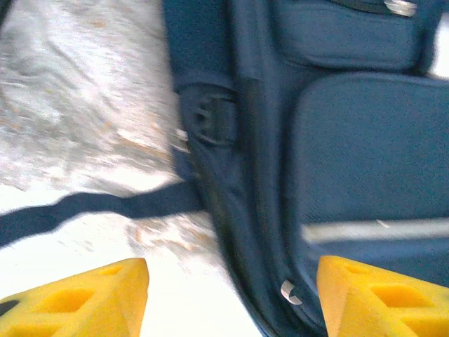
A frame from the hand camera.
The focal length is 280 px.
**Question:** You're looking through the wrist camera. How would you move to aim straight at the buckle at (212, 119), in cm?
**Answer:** Left by 1.1 cm / up by 2.8 cm

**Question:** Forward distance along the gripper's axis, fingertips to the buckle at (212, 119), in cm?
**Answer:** Roughly 9.1 cm

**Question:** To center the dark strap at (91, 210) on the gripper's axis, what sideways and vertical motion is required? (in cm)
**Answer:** Left by 9.2 cm / down by 3.1 cm

